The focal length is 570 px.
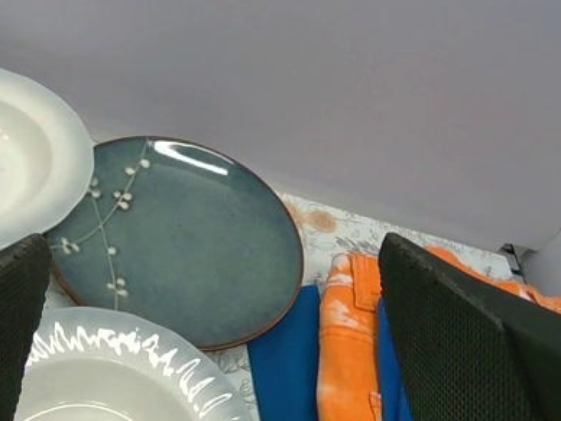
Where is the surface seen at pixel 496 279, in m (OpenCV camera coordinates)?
(0.214, 0.068, 0.597)

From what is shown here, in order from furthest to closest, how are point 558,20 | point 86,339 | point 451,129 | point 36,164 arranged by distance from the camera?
point 451,129 → point 558,20 → point 36,164 → point 86,339

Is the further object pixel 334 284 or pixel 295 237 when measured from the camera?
pixel 295 237

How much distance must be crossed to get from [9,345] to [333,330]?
31.6 cm

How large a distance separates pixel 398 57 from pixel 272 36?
11.1cm

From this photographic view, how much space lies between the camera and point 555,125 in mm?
549

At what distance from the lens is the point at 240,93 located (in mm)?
524

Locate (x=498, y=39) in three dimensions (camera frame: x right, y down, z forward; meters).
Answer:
(0.182, -0.144, 0.490)

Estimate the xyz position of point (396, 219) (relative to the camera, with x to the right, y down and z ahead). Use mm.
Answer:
(123, 8, 631)

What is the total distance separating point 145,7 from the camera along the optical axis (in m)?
0.465

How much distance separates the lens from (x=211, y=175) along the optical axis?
51.6cm

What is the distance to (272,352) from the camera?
0.422 meters

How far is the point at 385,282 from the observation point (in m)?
0.148

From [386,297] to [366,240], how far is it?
42.4 centimetres

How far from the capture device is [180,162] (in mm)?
511

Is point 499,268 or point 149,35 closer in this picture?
point 149,35

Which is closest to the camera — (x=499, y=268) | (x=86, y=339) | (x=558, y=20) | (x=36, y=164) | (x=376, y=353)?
(x=86, y=339)

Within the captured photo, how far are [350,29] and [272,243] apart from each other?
0.633 feet

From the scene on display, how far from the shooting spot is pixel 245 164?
22.91 inches

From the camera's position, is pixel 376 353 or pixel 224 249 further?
pixel 224 249

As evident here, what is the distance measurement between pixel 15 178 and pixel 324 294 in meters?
0.260

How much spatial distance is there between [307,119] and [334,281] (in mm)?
172

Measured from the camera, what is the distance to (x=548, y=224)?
2.104 ft
